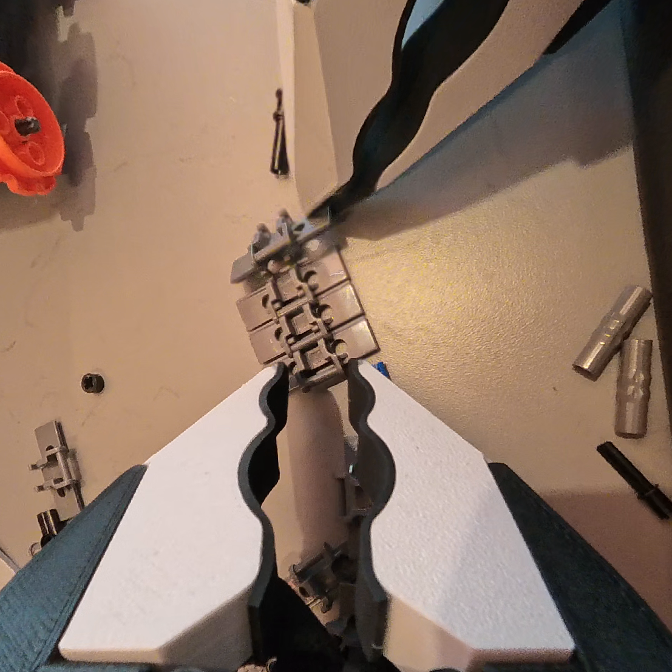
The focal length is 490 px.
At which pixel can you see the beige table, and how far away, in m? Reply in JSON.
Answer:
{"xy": [147, 278], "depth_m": 0.182}

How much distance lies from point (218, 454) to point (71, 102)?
174 mm

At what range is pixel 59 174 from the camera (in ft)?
0.659

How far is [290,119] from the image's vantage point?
12.8cm

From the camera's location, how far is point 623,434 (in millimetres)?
128

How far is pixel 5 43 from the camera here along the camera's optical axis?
0.712ft

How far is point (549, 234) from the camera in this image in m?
0.144

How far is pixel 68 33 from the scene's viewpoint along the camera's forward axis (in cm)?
20.7

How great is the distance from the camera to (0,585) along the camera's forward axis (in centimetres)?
18.1

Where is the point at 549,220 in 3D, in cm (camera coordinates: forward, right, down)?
(14.5, 5.9, -3.0)

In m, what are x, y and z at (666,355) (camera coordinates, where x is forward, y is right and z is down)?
(0.127, 0.083, 0.007)

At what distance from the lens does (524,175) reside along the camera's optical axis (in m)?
0.149

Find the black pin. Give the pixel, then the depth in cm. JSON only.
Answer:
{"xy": [637, 480], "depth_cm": 12.3}
